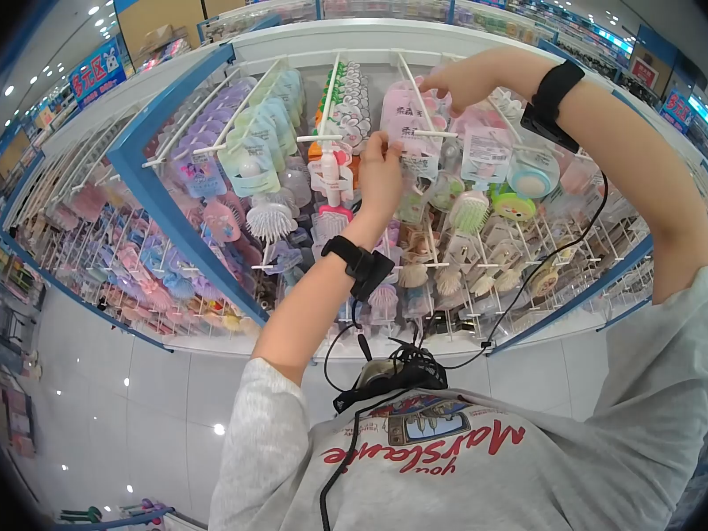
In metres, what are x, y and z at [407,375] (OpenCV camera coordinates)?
(0.109, 0.229, 0.522)

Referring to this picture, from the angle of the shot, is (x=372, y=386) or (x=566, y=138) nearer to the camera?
(x=566, y=138)

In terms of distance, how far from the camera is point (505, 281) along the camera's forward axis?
68.1 centimetres

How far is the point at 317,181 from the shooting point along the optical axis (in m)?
0.372

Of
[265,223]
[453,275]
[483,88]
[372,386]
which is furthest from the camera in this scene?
[453,275]

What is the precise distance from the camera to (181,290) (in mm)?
689

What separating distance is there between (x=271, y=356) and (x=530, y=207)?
0.450 m

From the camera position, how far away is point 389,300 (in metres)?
0.686

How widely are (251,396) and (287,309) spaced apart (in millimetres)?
107

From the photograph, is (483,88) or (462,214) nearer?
(483,88)

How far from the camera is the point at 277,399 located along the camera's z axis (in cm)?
24.5

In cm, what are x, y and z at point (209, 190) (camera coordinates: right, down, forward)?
(-22.8, -11.5, 37.2)

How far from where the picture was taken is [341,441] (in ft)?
0.784

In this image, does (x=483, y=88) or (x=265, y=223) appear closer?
(x=483, y=88)

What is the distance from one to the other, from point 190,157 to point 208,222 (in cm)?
12.9

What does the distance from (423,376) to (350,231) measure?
0.377 meters

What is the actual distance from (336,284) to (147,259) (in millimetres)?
568

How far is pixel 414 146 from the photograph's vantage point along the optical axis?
0.344 metres

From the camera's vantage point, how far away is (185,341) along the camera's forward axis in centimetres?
136.0

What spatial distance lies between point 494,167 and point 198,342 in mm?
1629

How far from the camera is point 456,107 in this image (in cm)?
26.8

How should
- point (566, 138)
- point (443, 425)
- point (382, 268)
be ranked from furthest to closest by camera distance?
1. point (382, 268)
2. point (443, 425)
3. point (566, 138)

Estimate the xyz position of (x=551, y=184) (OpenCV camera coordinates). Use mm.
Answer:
(306, -124, 326)
